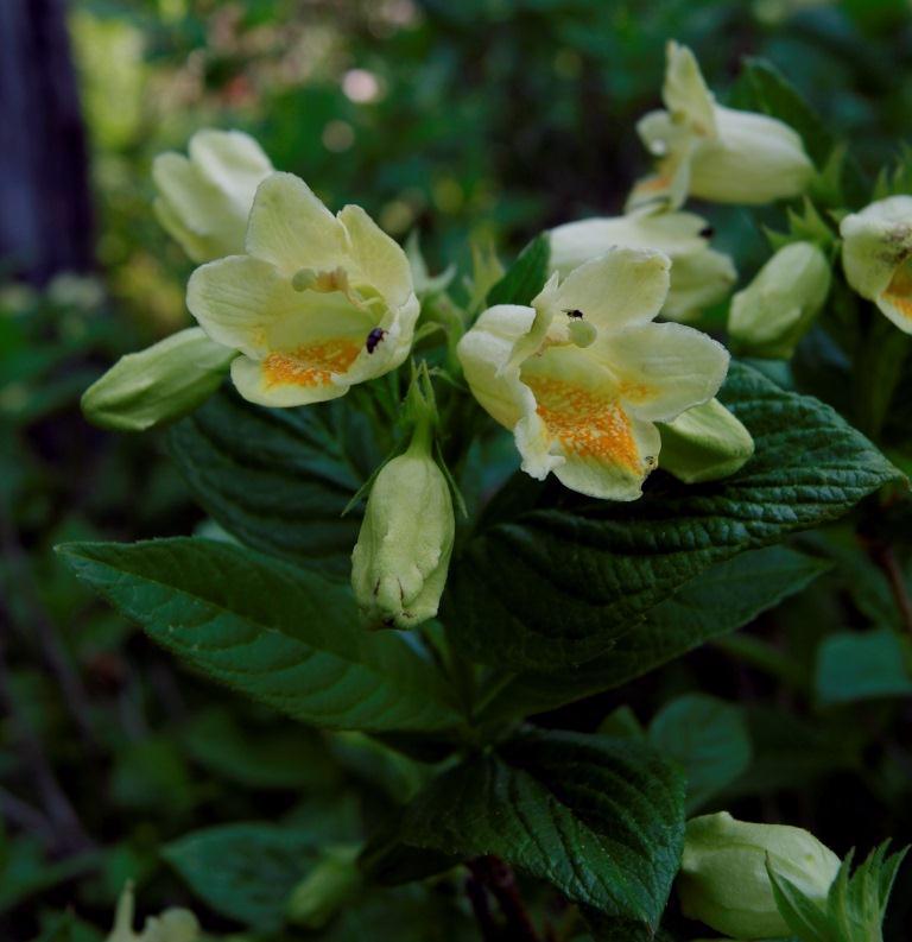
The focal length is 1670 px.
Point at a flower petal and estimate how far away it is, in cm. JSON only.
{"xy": [590, 425], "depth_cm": 18.7}
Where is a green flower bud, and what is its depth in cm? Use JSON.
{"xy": [404, 539], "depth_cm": 18.1}
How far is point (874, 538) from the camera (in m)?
0.230
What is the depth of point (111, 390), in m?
0.201
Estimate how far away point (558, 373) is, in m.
0.194
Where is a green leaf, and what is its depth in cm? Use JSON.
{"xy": [651, 535], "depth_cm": 18.4}
